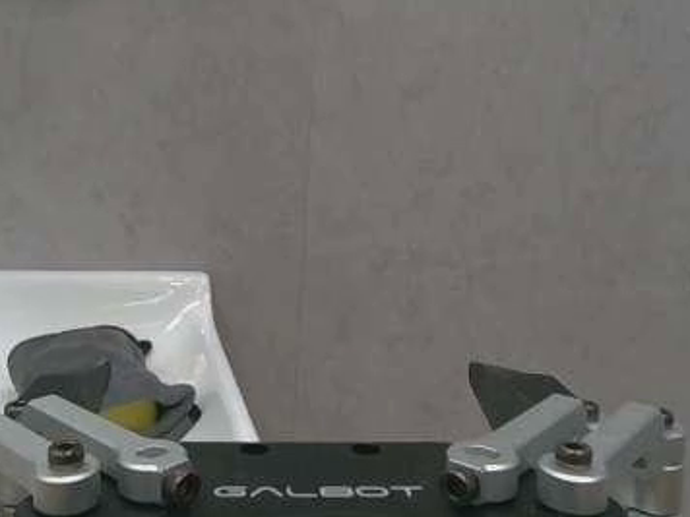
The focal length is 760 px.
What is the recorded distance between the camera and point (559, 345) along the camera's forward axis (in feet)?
2.638

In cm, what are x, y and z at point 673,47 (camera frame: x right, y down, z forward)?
(32.0, -20.9, 76.9)

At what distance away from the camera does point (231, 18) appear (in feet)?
2.127

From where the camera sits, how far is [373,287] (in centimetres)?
73.8

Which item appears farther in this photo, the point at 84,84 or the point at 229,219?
the point at 229,219

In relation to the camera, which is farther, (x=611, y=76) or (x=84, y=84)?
(x=611, y=76)

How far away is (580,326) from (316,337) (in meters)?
0.274

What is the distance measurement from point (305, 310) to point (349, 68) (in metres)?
0.230

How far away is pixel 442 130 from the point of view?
2.374 feet

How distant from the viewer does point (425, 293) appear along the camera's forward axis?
2.471ft

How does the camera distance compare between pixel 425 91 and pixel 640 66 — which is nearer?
pixel 425 91

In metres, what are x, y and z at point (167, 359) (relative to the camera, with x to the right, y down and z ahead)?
(-0.145, 0.082, 0.614)

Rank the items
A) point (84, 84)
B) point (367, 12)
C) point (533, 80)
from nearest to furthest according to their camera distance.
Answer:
point (84, 84), point (367, 12), point (533, 80)

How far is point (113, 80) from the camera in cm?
63.0

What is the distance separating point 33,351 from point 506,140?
0.470m

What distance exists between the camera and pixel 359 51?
686 mm

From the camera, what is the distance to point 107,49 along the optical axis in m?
0.624

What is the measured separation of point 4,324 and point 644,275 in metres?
0.622

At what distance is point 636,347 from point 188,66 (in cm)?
53.8

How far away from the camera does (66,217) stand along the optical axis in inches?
25.33

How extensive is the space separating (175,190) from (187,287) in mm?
87

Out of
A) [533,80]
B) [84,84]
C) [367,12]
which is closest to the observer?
[84,84]

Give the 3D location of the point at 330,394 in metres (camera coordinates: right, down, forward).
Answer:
(-0.016, 0.130, 0.749)
